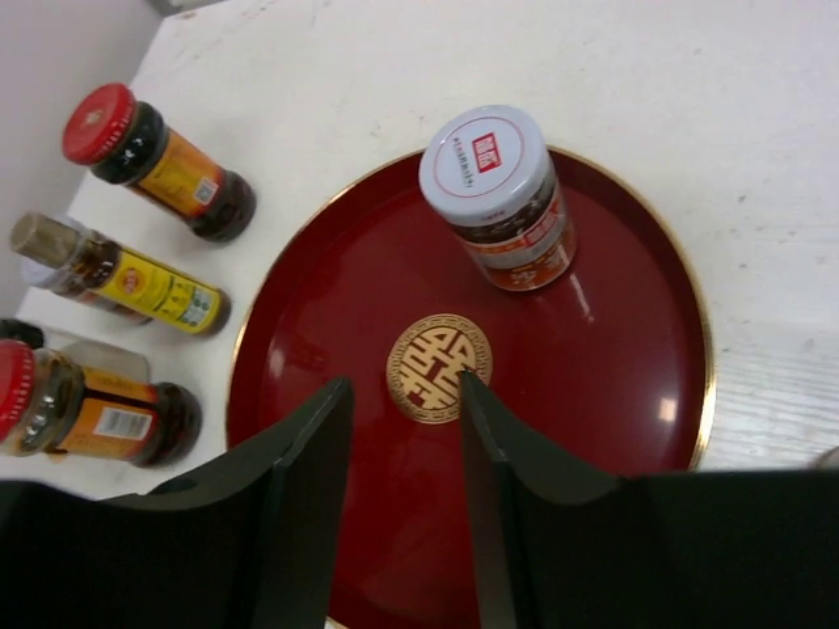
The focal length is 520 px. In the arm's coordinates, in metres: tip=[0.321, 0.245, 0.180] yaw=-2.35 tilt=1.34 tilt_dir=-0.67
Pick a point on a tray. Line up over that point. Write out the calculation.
Tray: pixel (598, 357)
Going straight down, the gripper lands at: (541, 466)
Gap right in the picture: about 0.039 m
Gap up in the picture: about 0.055 m
Picture right, in the arm's axes = (cos(yaw), sin(yaw)) = (cos(-2.35), sin(-2.35)) = (-0.703, -0.711)
Picture up, in the arm's axes = (-sin(yaw), cos(yaw)) = (0.711, -0.703)
Move = gap right * picture right + gap up * picture up = 0.039 * (-0.703, -0.711) + 0.055 * (0.711, -0.703) = (0.012, -0.066) m
Goal = tip + move = (0.321, 0.245) + (0.012, -0.066) = (0.333, 0.179) m
Length of the move = sqrt(0.012^2 + (-0.066)^2) = 0.067 m
Already lined up (within 0.02 m)? 0.067 >= 0.02, so no
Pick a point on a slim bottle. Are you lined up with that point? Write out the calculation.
Slim bottle: pixel (112, 269)
Going straight down, the gripper lands at: (541, 466)
Gap right in the picture: about -0.245 m
Gap up in the picture: about 0.132 m
Picture right, in the arm's axes = (cos(yaw), sin(yaw)) = (cos(-2.35), sin(-2.35)) = (-0.703, -0.711)
Picture up, in the arm's axes = (-sin(yaw), cos(yaw)) = (0.711, -0.703)
Move = gap right * picture right + gap up * picture up = -0.245 * (-0.703, -0.711) + 0.132 * (0.711, -0.703) = (0.266, 0.081) m
Goal = tip + move = (0.321, 0.245) + (0.266, 0.081) = (0.587, 0.326) m
Length of the move = sqrt(0.266^2 + 0.081^2) = 0.278 m
Lined up (within 0.02 m)? 0.278 >= 0.02, so no
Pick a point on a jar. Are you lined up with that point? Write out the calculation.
Jar: pixel (488, 176)
Going straight down, the gripper lands at: (541, 466)
Gap right in the picture: about 0.014 m (as if seen from straight overhead; perspective puts the point's pixel left of the landing spot)
Gap up in the picture: about 0.114 m
Picture right, in the arm's axes = (cos(yaw), sin(yaw)) = (cos(-2.35), sin(-2.35)) = (-0.703, -0.711)
Picture up, in the arm's axes = (-sin(yaw), cos(yaw)) = (0.711, -0.703)
Move = gap right * picture right + gap up * picture up = 0.014 * (-0.703, -0.711) + 0.114 * (0.711, -0.703) = (0.071, -0.090) m
Goal = tip + move = (0.321, 0.245) + (0.071, -0.090) = (0.392, 0.155) m
Length of the move = sqrt(0.071^2 + (-0.090)^2) = 0.115 m
Lined up (within 0.02 m)? 0.115 >= 0.02, so no
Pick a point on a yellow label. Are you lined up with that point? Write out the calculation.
Yellow label: pixel (144, 285)
Going straight down, the gripper lands at: (541, 466)
Gap right in the picture: about -0.244 m
Gap up in the picture: about 0.132 m
Picture right, in the arm's axes = (cos(yaw), sin(yaw)) = (cos(-2.35), sin(-2.35)) = (-0.703, -0.711)
Picture up, in the arm's axes = (-sin(yaw), cos(yaw)) = (0.711, -0.703)
Move = gap right * picture right + gap up * picture up = -0.244 * (-0.703, -0.711) + 0.132 * (0.711, -0.703) = (0.265, 0.081) m
Goal = tip + move = (0.321, 0.245) + (0.265, 0.081) = (0.586, 0.326) m
Length of the move = sqrt(0.265^2 + 0.081^2) = 0.277 m
Lined up (within 0.02 m)? 0.277 >= 0.02, so no
